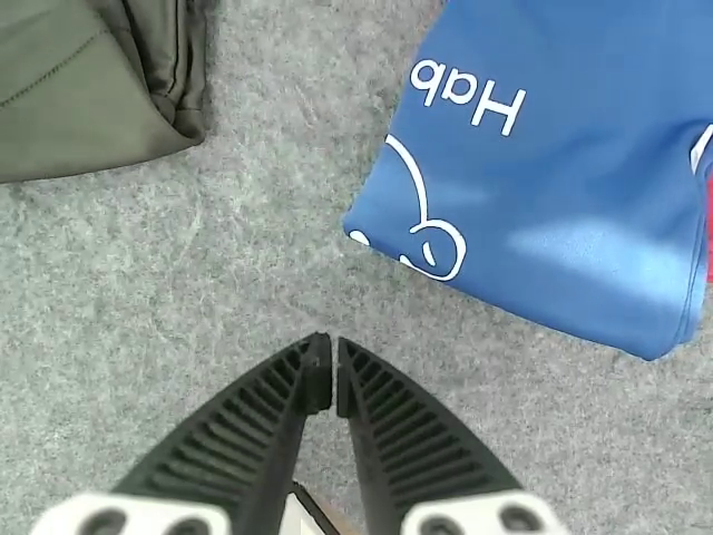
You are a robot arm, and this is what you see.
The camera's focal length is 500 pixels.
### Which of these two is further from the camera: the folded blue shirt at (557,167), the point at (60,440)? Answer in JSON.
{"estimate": "point at (60,440)"}

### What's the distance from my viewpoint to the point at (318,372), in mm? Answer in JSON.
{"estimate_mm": 121}

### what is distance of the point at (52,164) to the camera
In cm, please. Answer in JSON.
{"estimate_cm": 24.2}

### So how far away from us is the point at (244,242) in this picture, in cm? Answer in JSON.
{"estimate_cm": 25.5}

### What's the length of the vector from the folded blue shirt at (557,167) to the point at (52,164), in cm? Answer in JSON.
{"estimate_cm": 23.3}

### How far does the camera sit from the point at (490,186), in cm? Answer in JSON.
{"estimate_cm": 21.4}

